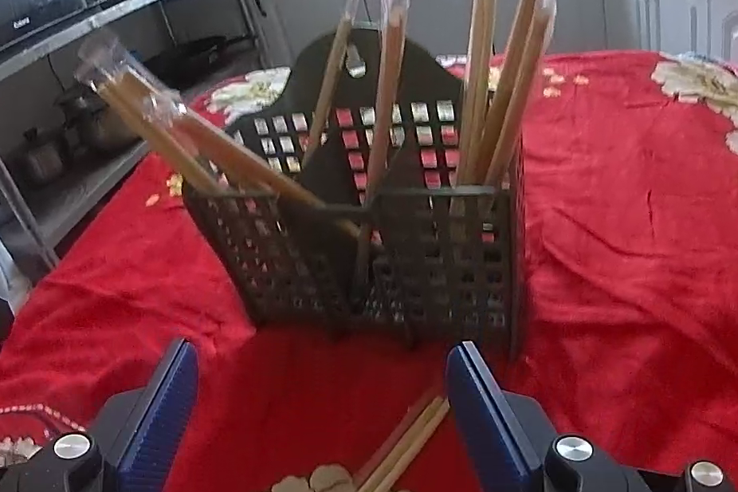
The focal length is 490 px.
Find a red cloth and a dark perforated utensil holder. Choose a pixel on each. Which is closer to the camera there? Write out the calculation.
Red cloth: at (714, 311), depth ≈ 19.7 cm
Dark perforated utensil holder: at (444, 278), depth ≈ 23.3 cm
Comparison: 19.7 < 23.3
Closer: red cloth
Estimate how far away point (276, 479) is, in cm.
22.0
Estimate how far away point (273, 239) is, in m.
0.262
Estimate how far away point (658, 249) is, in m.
0.249
